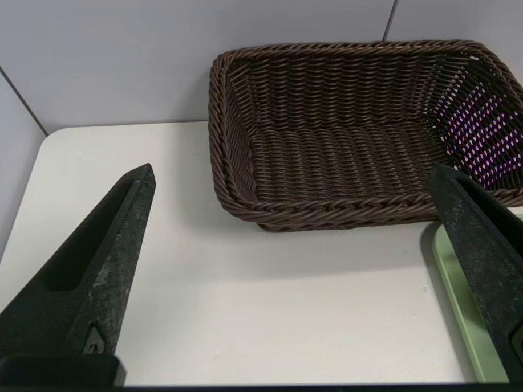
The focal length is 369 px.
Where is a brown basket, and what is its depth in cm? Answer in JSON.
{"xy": [371, 136], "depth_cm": 43.7}
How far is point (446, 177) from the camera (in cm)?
10.8
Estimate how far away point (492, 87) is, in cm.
36.9
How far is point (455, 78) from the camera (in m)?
0.403
